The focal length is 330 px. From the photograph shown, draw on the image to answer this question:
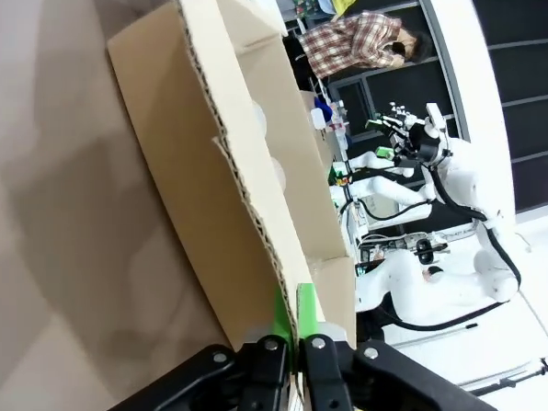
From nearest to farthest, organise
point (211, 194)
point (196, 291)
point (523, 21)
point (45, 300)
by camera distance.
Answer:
point (45, 300)
point (211, 194)
point (196, 291)
point (523, 21)

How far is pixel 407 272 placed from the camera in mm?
930

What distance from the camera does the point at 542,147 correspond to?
381.0 cm

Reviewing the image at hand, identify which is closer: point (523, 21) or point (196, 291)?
point (196, 291)

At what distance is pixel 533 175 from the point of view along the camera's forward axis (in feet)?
13.13

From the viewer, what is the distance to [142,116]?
234mm

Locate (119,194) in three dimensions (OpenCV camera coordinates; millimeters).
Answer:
(-106, -8, 214)

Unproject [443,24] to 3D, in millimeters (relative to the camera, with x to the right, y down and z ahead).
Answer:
(2218, -2411, 3553)

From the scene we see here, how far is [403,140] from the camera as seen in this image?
2.490 ft

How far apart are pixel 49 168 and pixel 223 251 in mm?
135

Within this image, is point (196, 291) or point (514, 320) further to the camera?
point (514, 320)

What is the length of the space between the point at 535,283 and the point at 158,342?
174.36 inches

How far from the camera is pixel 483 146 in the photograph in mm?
4069

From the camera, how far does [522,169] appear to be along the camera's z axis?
4024 millimetres

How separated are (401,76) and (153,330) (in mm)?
4793

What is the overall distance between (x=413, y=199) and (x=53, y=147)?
93.66 inches

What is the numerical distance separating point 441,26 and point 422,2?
423 mm

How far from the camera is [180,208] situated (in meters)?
0.25

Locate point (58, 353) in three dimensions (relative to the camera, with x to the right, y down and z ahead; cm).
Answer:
(-11.0, 7.4, 13.3)

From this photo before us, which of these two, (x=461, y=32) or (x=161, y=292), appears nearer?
(x=161, y=292)

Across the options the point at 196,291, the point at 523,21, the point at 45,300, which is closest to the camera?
the point at 45,300

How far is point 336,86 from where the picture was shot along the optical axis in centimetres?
459.0

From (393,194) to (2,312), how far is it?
7.517 feet
